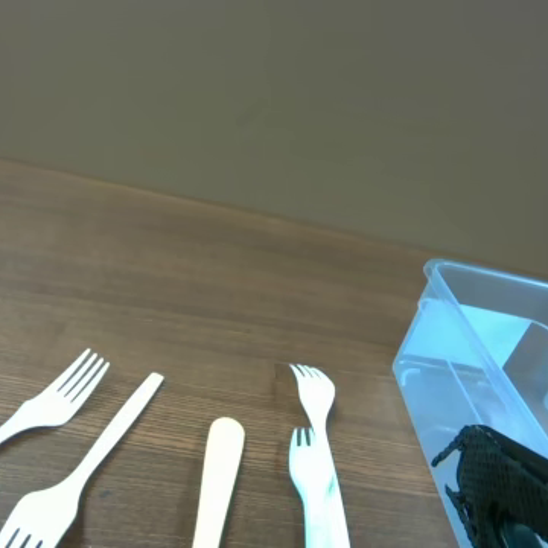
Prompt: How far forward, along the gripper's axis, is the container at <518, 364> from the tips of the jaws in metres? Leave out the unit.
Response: 0.271

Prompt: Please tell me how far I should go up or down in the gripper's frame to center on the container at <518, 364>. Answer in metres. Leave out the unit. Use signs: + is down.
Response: 0.179

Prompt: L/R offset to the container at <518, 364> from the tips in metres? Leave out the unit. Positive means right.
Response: 0.248

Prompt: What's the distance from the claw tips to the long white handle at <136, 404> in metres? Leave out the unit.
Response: 0.237

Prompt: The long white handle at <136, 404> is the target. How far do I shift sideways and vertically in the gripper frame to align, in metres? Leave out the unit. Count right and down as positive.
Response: (-0.058, 0.143)

